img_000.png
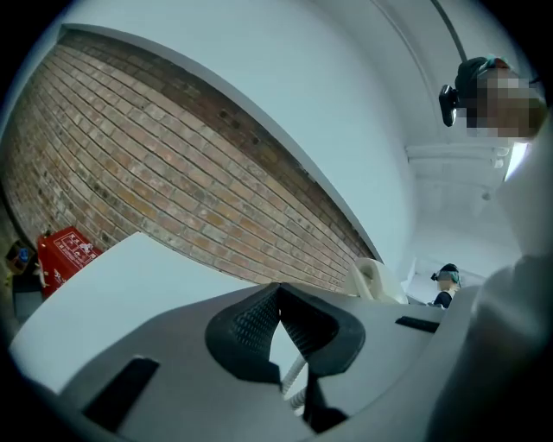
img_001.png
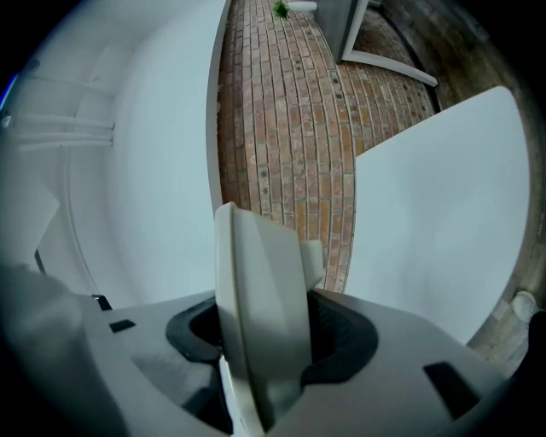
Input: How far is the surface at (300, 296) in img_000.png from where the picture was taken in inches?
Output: about 3.2 inches
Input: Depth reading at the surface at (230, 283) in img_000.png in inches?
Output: about 21.8 inches
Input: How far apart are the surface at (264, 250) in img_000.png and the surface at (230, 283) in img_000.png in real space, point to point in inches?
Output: about 9.2 inches
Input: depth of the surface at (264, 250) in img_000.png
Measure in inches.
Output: about 26.6 inches
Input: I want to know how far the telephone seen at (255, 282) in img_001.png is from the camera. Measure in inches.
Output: about 2.8 inches
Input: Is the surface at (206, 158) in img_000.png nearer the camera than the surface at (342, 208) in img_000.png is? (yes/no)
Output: yes
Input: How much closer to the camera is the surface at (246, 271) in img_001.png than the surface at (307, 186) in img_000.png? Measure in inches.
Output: 25.3 inches
